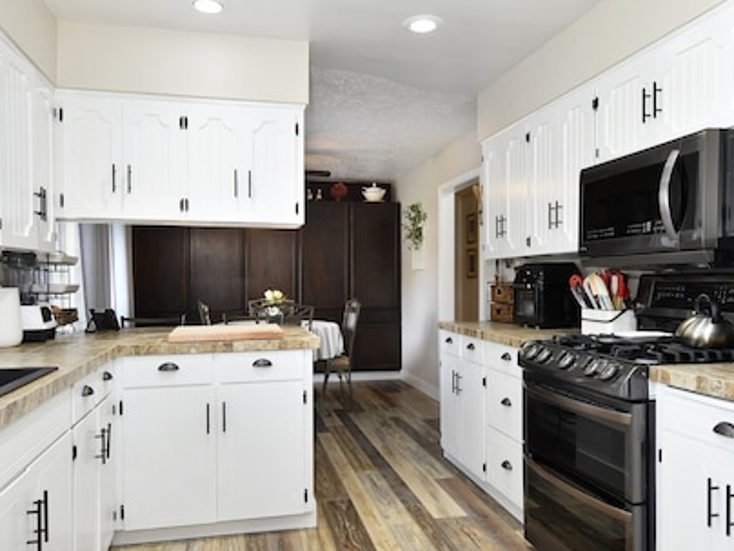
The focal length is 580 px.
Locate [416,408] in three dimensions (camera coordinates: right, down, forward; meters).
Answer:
(0.47, 1.27, 5.56)

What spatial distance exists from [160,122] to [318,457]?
2386 mm

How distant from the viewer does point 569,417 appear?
2.30 m

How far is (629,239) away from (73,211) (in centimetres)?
270

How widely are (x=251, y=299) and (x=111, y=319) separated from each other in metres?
3.17

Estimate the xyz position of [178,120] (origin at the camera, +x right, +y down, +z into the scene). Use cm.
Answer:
(-103, -84, 317)

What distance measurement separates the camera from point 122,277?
4.09 meters

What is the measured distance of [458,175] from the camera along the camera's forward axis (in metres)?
5.38

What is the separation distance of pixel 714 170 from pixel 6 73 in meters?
2.72

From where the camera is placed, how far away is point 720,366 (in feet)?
6.15

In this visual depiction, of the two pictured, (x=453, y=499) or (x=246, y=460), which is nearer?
(x=246, y=460)

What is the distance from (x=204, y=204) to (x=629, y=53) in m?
2.21

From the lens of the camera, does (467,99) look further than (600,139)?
Yes

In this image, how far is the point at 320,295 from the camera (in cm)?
695

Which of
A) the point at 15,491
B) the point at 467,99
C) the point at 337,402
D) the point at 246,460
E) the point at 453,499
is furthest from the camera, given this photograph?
the point at 337,402

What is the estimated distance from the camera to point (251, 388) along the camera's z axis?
2723 mm

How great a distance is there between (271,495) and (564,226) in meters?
1.99

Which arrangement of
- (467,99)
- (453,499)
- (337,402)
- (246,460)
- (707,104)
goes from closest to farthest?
(707,104), (246,460), (453,499), (467,99), (337,402)

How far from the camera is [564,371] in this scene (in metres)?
2.29

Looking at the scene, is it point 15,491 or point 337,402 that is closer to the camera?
point 15,491

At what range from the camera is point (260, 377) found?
2729mm

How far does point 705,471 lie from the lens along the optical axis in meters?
1.70

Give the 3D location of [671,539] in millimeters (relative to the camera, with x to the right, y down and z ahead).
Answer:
(952, 826, 1838)
